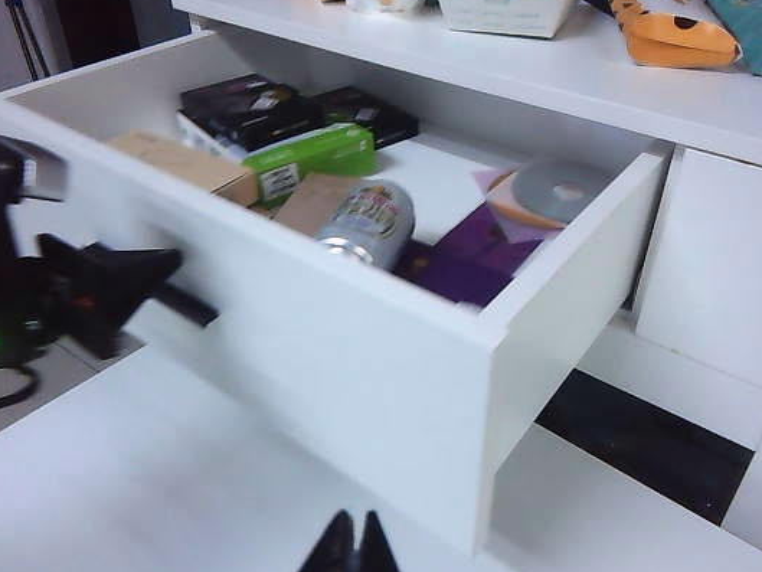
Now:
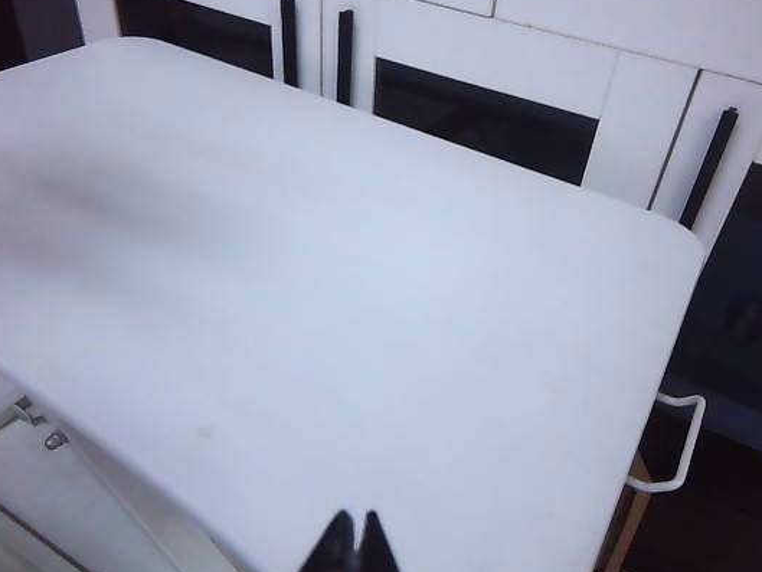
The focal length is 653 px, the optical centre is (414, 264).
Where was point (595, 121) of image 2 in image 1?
[750, 453]
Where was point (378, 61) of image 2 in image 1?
hidden
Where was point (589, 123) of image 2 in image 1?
[743, 452]
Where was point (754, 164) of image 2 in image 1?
out of view
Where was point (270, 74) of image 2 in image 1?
hidden
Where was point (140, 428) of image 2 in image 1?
out of view
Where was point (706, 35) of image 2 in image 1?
out of view
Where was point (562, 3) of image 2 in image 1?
[713, 343]
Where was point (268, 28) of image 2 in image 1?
hidden
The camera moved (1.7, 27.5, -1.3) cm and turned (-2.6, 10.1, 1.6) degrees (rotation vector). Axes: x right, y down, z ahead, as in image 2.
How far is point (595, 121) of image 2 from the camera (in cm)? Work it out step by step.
In image 1: (750, 453)
Lens distortion: small
With the camera's turn undone = (750, 453) rotated by (2.6, -10.1, -1.6) degrees = (617, 402)
Shift in y = 402 - 121 = 281 px
Pixels from centre = 402 - 264 = 138 px
Depth = (focal length × move down - pixels from centre × move ahead) / shift = (653 × 27.5 - 138 × (-1.3)) / 281 = (17957.5 - (-179.4)) / 281 = 18136.9 / 281 = 64.5 cm
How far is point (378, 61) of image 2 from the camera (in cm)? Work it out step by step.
In image 1: hidden, so can't triangulate
Estimated depth ≈ 73.2 cm
